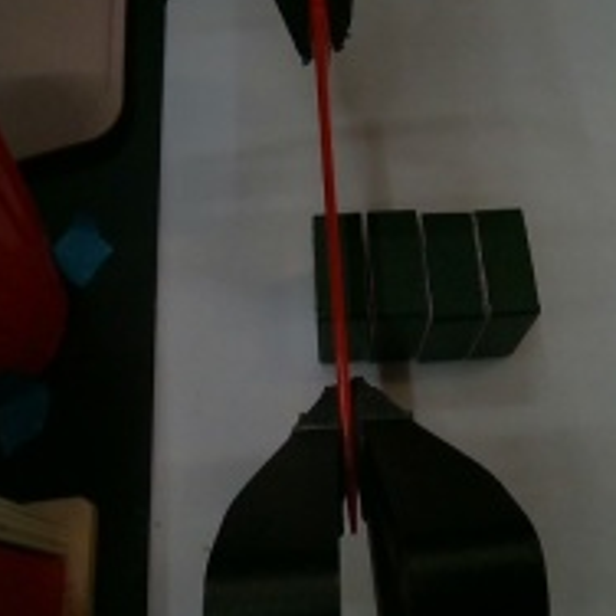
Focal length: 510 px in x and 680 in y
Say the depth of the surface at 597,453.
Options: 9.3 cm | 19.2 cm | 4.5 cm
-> 19.2 cm
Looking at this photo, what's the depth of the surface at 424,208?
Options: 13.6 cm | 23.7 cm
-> 23.7 cm
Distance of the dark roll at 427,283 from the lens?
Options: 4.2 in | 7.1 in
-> 7.1 in
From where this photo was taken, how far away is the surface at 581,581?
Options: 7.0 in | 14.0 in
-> 7.0 in
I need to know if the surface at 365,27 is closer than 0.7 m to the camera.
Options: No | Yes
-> Yes
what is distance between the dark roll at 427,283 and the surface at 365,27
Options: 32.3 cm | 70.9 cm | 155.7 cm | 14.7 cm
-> 14.7 cm
